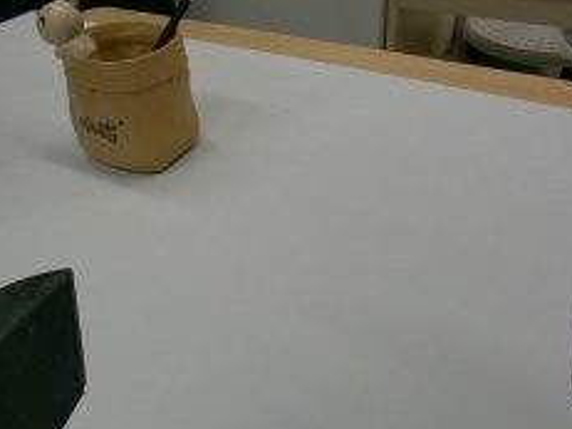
The width across the tan cup works out to 77 millimetres.
The estimated depth of the tan cup from the camera is 325 millimetres.
